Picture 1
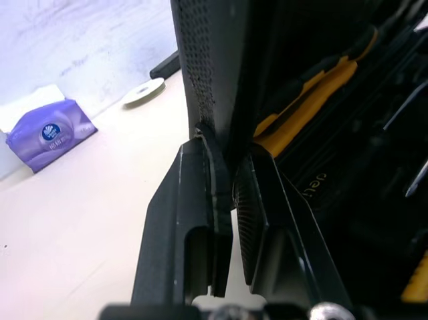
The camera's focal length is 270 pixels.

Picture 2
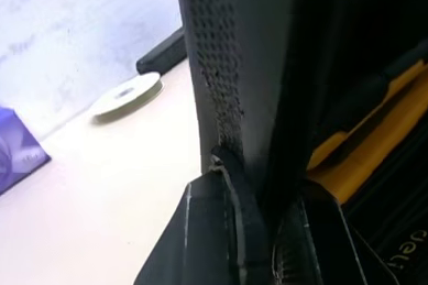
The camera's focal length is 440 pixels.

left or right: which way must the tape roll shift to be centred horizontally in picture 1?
Right.
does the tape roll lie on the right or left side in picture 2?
Left.
